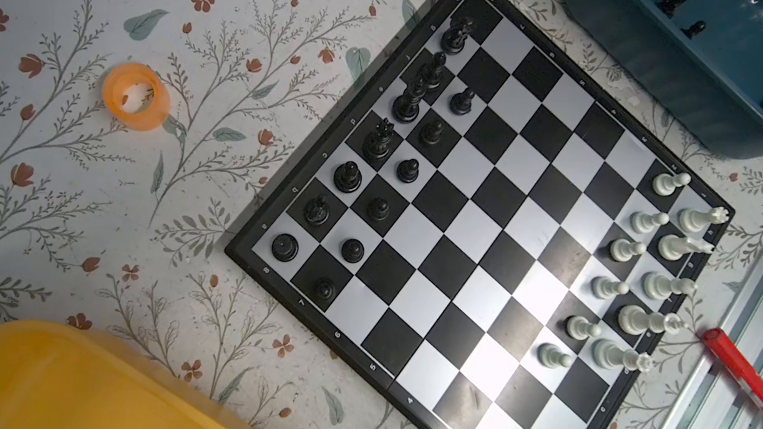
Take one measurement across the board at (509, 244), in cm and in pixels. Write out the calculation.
Physical size ≈ 27.9 cm
Opposite edges: (378, 388), (629, 113)
Size in the image = √((629 − 378)² + (388 − 113)²) = 372 px
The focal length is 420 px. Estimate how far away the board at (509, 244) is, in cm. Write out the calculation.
Depth = focal length × physical size / size in the image = 420 × 27.9 / 372 = 31.5 cm
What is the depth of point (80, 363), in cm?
27.5
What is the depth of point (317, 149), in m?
0.300
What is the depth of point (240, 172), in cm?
30.7
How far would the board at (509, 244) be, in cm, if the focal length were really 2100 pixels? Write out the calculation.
Depth = focal length × physical size / size in the image = 2100 × 27.9 / 372 = 157.5 cm
